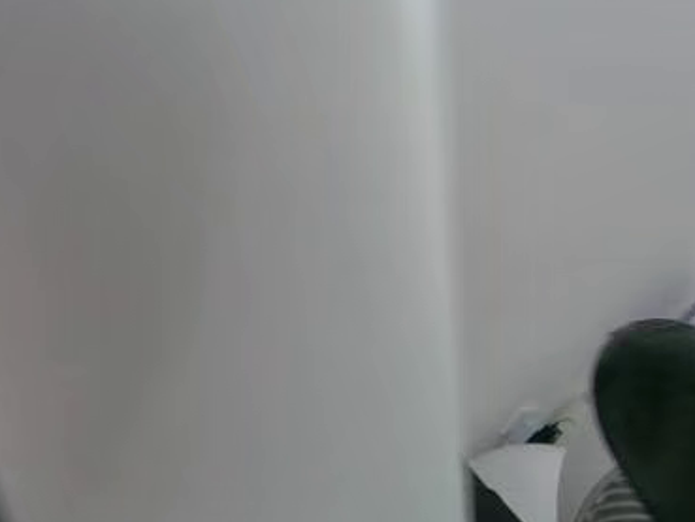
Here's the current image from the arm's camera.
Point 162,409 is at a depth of 6.6 centimeters.
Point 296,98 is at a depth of 6.2 centimeters.
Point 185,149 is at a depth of 5.8 centimeters.
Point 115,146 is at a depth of 5.8 centimeters.
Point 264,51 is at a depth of 5.8 centimeters.
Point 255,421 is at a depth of 6.5 centimeters.
